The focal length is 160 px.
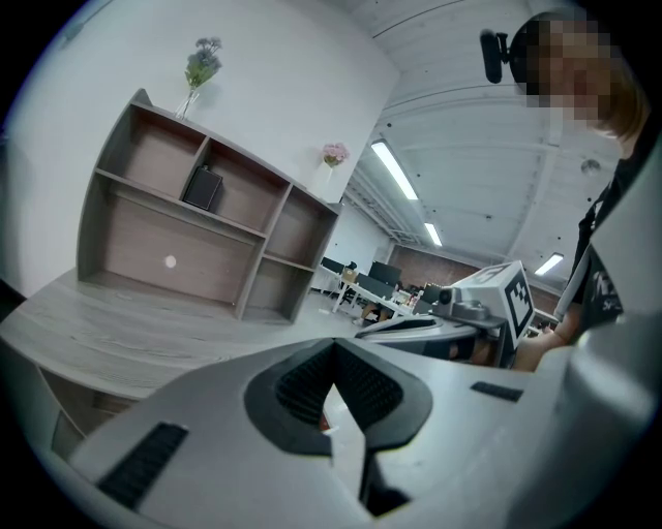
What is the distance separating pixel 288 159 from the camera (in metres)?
0.56

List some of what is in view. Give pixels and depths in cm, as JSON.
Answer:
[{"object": "small black box", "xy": [202, 189], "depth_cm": 34.2}]

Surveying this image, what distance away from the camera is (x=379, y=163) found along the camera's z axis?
2.53 meters

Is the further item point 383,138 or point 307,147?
point 383,138

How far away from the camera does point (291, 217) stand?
62.9 centimetres

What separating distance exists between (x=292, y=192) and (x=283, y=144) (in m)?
0.23

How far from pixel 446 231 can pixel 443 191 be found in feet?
6.19

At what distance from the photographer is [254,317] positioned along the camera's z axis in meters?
0.55

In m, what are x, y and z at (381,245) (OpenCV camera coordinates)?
(1.856, -0.698, 5.996)

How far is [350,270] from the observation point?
3386 mm

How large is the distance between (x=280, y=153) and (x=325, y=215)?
32.4cm

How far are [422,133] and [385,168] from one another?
1.17 m

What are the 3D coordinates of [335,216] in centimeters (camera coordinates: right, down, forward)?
(0.6, -19.8, 64.5)

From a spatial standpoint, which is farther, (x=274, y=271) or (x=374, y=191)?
(x=374, y=191)

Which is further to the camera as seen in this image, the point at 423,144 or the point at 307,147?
the point at 423,144

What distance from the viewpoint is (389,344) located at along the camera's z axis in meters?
0.10

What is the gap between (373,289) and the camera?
9.296ft

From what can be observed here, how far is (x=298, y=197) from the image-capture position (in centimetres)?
58.1
